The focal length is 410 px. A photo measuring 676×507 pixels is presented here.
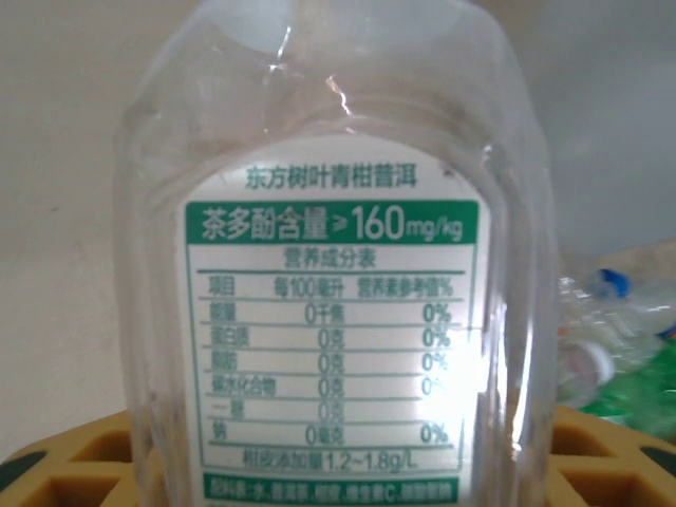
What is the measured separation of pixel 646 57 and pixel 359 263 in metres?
0.281

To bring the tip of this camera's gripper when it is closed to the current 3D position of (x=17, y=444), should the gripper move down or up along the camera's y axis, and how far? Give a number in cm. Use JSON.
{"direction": "down", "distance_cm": 7.6}

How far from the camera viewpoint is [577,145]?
0.301 meters

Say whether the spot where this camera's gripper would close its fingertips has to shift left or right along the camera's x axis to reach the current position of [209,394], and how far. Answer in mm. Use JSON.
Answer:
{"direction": "left", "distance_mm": 18}

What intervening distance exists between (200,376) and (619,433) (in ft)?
0.211

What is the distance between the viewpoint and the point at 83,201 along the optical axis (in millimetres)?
291

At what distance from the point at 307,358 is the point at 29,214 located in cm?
30.2

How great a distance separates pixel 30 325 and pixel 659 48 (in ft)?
1.338

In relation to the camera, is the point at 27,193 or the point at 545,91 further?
the point at 545,91

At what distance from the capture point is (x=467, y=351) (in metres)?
0.055

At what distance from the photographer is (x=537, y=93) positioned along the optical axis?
31.3 cm

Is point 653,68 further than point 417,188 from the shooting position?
Yes

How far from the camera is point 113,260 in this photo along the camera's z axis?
283 millimetres

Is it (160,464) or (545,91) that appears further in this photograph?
(545,91)

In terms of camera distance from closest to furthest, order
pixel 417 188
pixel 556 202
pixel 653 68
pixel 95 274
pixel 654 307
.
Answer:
pixel 417 188 < pixel 653 68 < pixel 95 274 < pixel 556 202 < pixel 654 307

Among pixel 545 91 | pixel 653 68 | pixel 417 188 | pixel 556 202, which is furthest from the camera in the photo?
pixel 556 202

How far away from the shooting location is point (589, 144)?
0.965 ft

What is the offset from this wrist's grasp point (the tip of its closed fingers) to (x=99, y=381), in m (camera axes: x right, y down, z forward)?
(-0.148, 0.048, 0.162)

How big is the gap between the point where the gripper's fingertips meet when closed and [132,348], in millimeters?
219

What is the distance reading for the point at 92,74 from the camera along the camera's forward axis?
327 millimetres

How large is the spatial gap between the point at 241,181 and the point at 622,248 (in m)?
0.443

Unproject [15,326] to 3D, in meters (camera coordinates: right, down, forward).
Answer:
(-0.196, 0.047, 0.251)

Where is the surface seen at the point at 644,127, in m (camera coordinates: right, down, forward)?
(0.201, -0.080, 0.263)

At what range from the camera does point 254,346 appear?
5.6 cm

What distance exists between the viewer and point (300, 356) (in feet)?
0.180

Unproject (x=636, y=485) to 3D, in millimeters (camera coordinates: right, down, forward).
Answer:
(39, 30, 53)

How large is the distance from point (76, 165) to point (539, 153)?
1.207 ft
